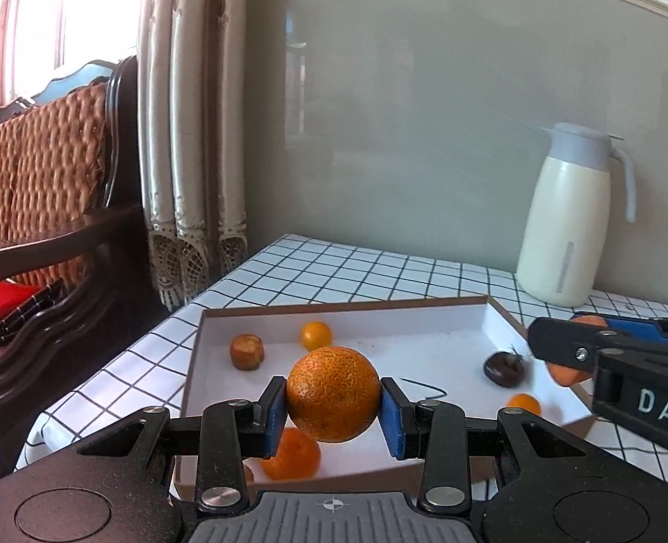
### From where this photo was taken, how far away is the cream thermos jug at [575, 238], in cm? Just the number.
46

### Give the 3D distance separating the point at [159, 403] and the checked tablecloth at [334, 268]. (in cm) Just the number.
35

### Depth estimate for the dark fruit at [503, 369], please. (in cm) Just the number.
34

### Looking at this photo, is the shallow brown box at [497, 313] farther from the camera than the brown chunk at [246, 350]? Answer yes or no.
Yes

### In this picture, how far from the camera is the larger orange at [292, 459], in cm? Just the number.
23

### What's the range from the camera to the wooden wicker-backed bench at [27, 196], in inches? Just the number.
30

